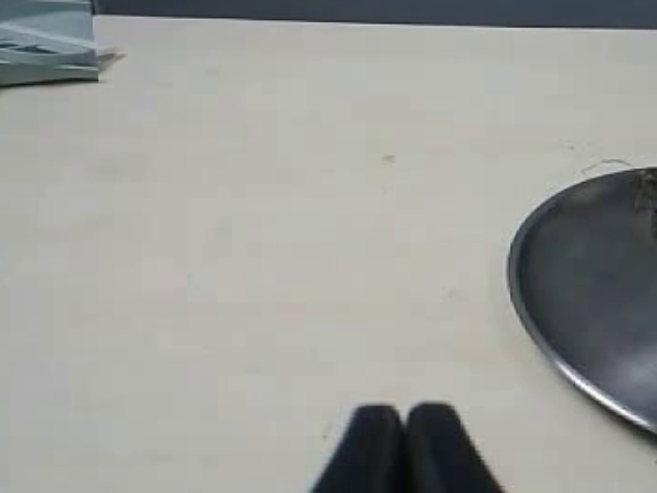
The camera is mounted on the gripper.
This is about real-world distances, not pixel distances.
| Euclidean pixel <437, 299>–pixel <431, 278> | 1.5cm. |
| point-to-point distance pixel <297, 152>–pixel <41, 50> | 20.7cm. |
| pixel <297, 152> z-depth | 52.2cm. |
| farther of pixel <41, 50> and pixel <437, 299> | Pixel <41, 50>. |
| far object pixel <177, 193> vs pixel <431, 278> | Pixel <177, 193>. |
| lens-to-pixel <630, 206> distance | 45.0cm. |
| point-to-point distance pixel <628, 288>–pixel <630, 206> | 6.1cm. |
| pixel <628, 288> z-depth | 40.6cm. |
